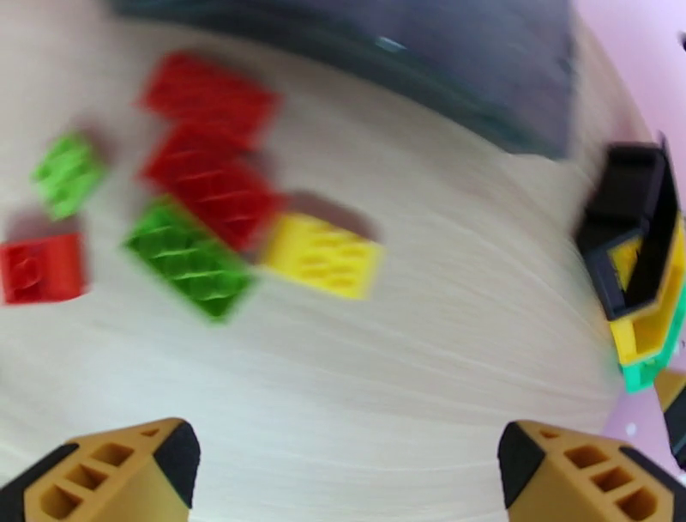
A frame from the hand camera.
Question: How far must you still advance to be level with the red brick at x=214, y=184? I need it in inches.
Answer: ~3.8 in.

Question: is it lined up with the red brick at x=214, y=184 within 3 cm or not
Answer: Nope.

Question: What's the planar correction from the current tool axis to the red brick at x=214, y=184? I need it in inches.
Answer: 2.4 in left; 1.9 in up.

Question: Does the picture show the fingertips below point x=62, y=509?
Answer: Nope.

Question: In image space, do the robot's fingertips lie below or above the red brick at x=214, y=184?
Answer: Below.

